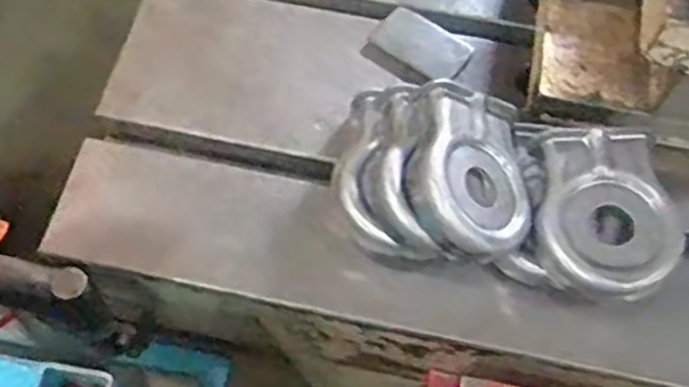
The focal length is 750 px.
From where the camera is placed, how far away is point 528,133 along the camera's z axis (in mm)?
606

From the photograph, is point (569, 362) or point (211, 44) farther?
point (211, 44)

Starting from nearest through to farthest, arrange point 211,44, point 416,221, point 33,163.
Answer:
point 416,221, point 211,44, point 33,163

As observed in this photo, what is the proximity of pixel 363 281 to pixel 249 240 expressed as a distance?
0.095 m

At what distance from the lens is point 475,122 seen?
21.90 inches

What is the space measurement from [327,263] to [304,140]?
11.1cm

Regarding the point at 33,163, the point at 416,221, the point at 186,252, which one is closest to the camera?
the point at 416,221

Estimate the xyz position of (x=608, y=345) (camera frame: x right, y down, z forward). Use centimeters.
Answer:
(19.8, 11.4, 56.7)

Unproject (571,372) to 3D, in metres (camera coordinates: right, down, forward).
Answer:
(0.169, 0.134, 0.566)

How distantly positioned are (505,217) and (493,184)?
0.030m

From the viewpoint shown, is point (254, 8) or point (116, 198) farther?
point (254, 8)

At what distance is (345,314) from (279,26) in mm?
275

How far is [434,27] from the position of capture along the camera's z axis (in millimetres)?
690

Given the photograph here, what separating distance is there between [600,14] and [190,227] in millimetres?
396

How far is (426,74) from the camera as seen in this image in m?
0.661

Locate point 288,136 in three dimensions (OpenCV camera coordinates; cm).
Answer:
(-4.7, -4.9, 63.6)

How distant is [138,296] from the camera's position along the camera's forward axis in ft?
2.093

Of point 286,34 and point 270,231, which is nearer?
point 270,231

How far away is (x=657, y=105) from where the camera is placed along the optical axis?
1.994 ft

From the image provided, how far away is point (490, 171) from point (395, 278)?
111 mm

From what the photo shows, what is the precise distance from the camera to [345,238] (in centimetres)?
59.6

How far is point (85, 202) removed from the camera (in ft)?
1.895

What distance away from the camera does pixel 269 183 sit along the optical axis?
611 mm
